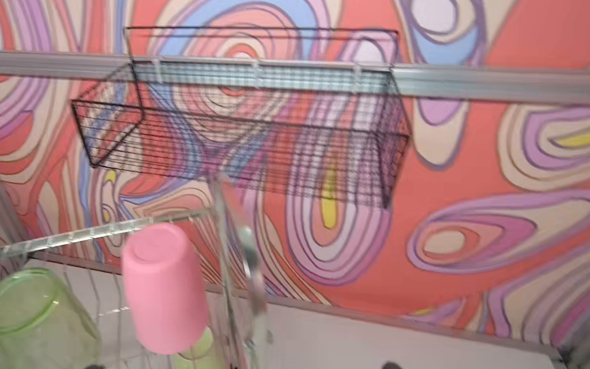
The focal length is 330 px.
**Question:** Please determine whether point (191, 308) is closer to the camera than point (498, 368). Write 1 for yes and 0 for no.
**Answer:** 1

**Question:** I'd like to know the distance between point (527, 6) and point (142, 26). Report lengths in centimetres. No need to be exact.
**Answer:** The actual distance between point (527, 6) and point (142, 26) is close to 50 centimetres.

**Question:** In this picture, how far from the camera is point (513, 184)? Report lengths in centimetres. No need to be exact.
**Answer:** The estimated depth of point (513, 184) from the camera is 56 centimetres.

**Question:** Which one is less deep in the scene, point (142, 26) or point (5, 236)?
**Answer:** Of point (142, 26) and point (5, 236), the one in front from the camera's view is point (142, 26).

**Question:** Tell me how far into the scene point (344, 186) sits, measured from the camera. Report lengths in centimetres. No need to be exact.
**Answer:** Looking through the camera, point (344, 186) is about 60 centimetres away.

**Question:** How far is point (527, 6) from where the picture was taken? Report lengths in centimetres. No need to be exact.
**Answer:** Point (527, 6) is at a depth of 45 centimetres.

